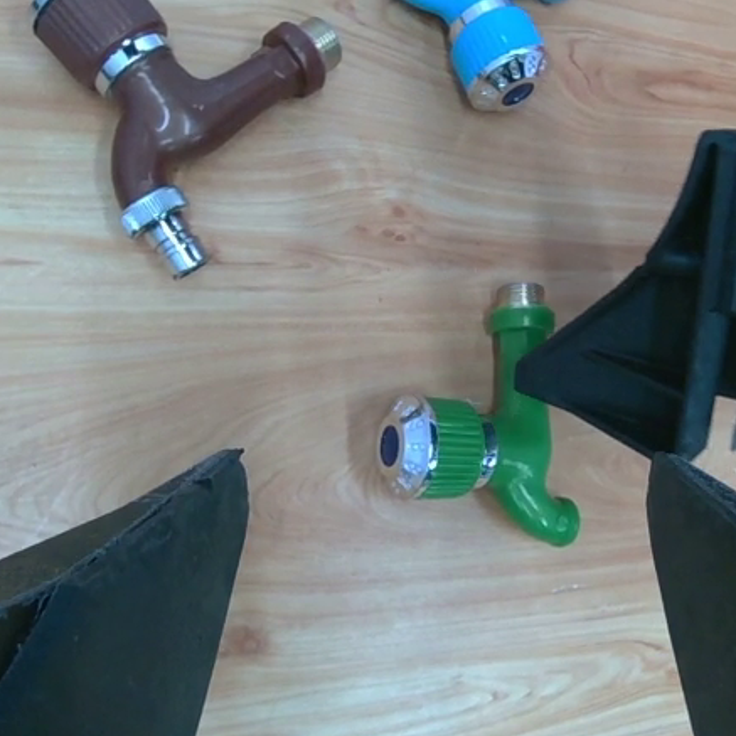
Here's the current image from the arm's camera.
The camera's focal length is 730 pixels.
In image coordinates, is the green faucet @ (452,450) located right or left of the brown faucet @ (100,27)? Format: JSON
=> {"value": "right"}
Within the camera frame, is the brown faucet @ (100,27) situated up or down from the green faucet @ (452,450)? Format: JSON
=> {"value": "up"}
